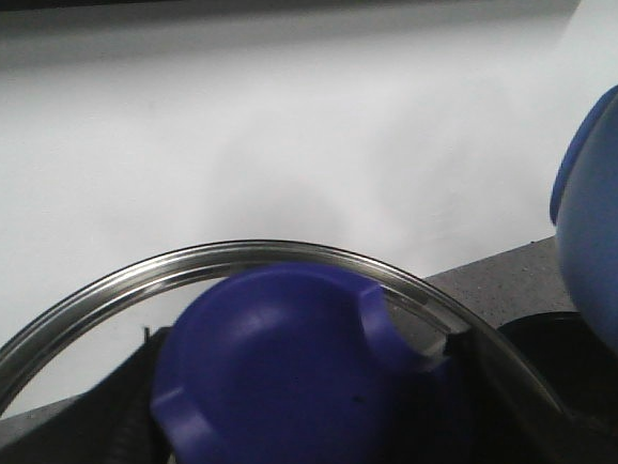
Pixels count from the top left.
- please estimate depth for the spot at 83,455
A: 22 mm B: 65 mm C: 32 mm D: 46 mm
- B
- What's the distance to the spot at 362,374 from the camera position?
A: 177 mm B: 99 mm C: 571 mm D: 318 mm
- B
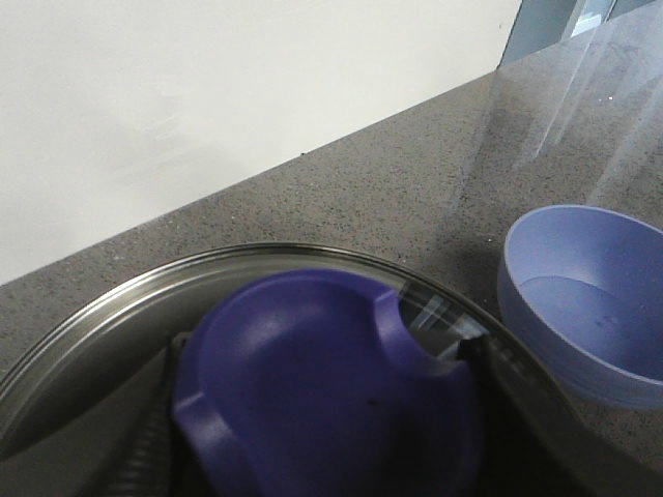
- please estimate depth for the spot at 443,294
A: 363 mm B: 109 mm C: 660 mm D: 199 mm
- D
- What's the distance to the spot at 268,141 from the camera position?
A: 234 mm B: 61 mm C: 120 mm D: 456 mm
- D
